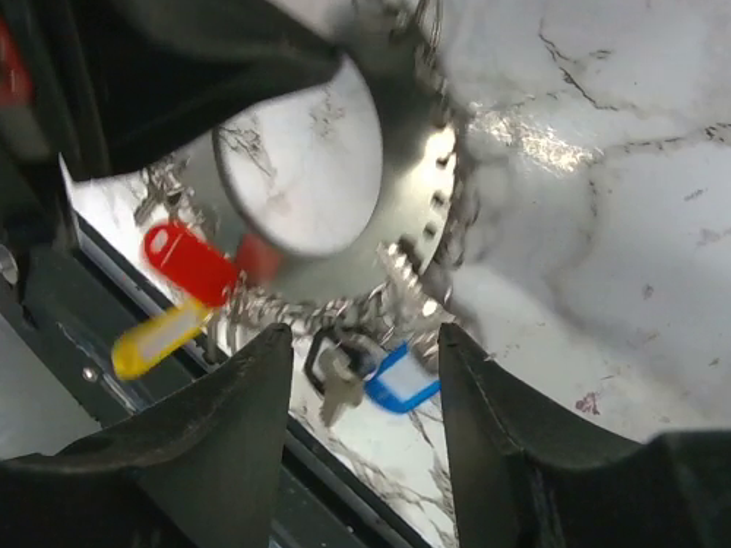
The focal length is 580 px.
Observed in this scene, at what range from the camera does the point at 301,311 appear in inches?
9.65

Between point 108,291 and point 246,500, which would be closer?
point 246,500

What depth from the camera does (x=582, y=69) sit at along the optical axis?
14.6 centimetres

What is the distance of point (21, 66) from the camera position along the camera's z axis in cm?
8.5

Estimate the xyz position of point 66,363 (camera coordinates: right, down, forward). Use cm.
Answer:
(-21.4, 6.4, 41.9)

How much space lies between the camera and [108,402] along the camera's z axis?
15.60 inches

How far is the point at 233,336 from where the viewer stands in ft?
0.925

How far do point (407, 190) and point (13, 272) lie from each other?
0.345 metres

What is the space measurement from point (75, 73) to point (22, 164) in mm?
22

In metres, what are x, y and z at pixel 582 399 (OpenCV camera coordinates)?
(0.068, 0.039, 0.178)

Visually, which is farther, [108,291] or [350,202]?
[108,291]

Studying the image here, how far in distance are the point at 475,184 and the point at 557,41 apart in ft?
0.155

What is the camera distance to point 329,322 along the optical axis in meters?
0.236

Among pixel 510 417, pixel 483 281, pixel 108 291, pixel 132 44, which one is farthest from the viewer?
pixel 108 291

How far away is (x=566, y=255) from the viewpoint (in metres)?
0.166

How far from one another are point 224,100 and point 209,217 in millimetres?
103

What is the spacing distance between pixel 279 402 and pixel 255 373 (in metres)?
0.026

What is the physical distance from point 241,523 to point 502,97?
0.128m

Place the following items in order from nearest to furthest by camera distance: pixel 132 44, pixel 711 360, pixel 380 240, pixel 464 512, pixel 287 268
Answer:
1. pixel 464 512
2. pixel 132 44
3. pixel 711 360
4. pixel 380 240
5. pixel 287 268

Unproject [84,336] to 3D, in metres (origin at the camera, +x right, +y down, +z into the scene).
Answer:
(-0.187, 0.042, 0.388)

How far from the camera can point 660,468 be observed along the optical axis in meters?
0.036

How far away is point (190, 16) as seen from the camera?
0.123 meters

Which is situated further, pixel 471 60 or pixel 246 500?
pixel 471 60
